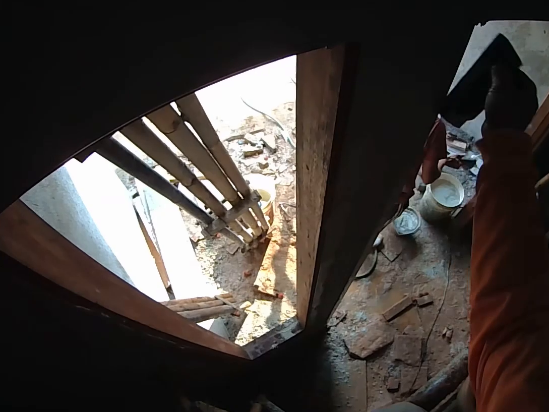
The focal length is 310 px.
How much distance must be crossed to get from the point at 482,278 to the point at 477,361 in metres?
0.09

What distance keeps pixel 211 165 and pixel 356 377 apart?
70.24 inches

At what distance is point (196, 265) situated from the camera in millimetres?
2363

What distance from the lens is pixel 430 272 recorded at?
87.29 inches

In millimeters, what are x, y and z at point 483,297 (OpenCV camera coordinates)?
(215, 93, 257)

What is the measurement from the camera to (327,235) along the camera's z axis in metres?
0.53

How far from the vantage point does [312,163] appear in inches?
16.10

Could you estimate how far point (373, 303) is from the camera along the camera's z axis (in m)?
2.12

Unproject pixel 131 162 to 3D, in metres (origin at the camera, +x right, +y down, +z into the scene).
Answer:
(-0.327, -0.100, 0.647)

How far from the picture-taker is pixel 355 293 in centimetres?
218.9

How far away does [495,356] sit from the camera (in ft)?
0.68

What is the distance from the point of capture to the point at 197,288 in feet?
7.43

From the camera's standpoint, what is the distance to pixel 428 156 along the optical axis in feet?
4.25

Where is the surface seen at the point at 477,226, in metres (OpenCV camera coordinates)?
(0.225, 0.020, 0.291)
